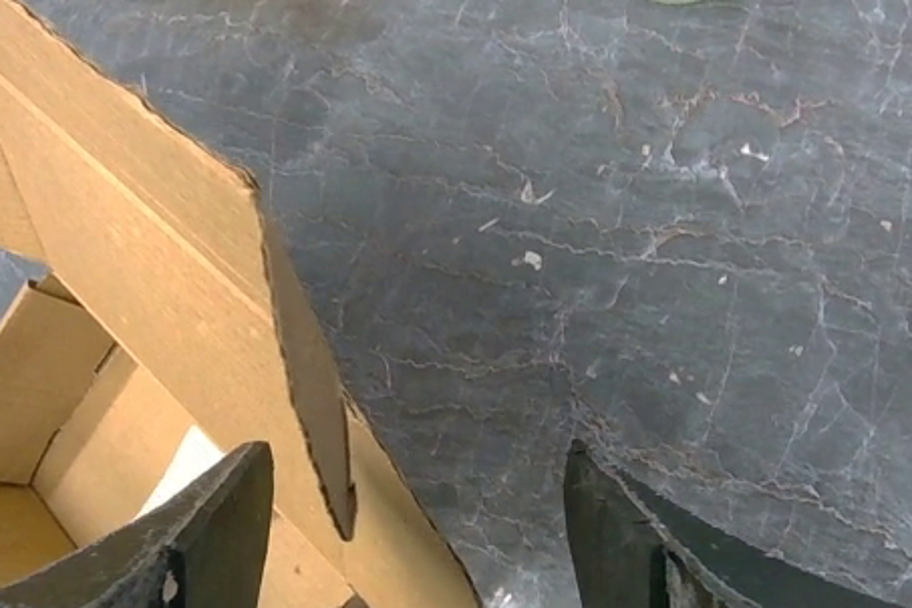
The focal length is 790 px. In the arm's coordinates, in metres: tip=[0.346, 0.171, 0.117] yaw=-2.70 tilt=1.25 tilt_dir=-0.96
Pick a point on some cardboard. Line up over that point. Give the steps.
Cardboard: pixel (61, 170)
Where the gripper would land: (415, 464)
Gap right in the image ≈ -0.099 m
Gap up in the image ≈ 0.088 m
Image right, in the arm's axes = (cos(yaw), sin(yaw)) = (cos(-2.70), sin(-2.70)) = (-0.904, -0.427)
Image up, in the arm's axes = (-sin(yaw), cos(yaw)) = (0.427, -0.904)
Move = gap right · image right + gap up · image up = -0.099 · (-0.904, -0.427) + 0.088 · (0.427, -0.904) = (0.127, -0.037) m
Target = tip + move = (0.346, 0.171) + (0.127, -0.037) = (0.473, 0.134) m
Length of the move = √(0.127² + (-0.037)²) = 0.132 m
Lined up to begin with (within 0.02 m)? 0.132 ≥ 0.02, so no
